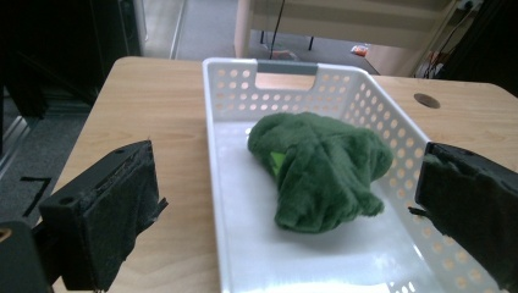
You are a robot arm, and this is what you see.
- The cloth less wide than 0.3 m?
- yep
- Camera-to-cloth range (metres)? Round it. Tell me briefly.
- Around 0.23 m.
